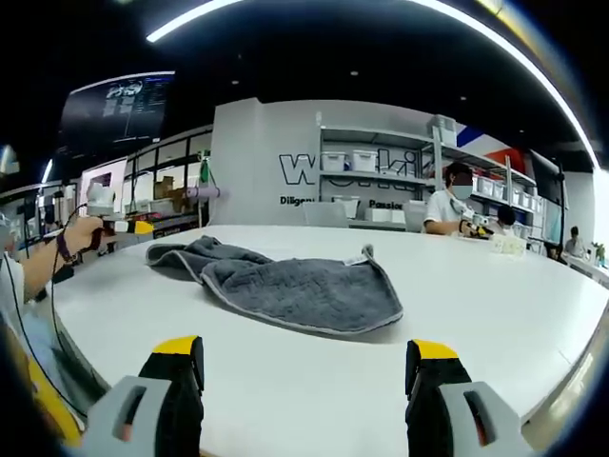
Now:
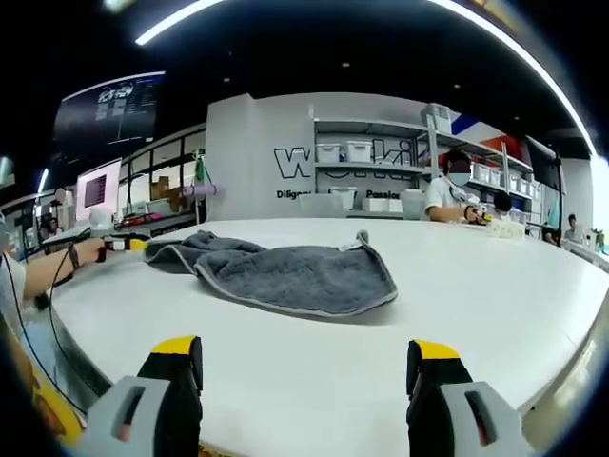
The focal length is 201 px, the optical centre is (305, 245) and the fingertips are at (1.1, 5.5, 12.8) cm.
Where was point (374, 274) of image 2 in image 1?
[379, 290]
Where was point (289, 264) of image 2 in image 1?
[296, 277]
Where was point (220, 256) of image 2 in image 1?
[225, 266]
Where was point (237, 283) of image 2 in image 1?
[243, 295]
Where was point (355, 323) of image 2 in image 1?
[360, 341]
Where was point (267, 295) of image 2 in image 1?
[274, 309]
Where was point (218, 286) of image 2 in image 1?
[224, 296]
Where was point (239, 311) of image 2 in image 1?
[245, 324]
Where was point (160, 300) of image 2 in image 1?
[163, 307]
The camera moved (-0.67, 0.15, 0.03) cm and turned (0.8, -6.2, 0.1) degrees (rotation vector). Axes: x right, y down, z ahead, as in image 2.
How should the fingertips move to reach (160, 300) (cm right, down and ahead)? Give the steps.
In image 1: (163, 307)
Lens distortion: too large to triangulate
Depth by eye ≈ 22.4 cm
Right of the camera ≈ -20.9 cm
Down from the camera ≈ 7.9 cm
Offset = (right, down, depth) − fingertips = (-20.9, 7.9, 22.4) − (1.1, 5.5, 12.8) = (-22.0, 2.4, 9.6) cm
Between the fingers? no
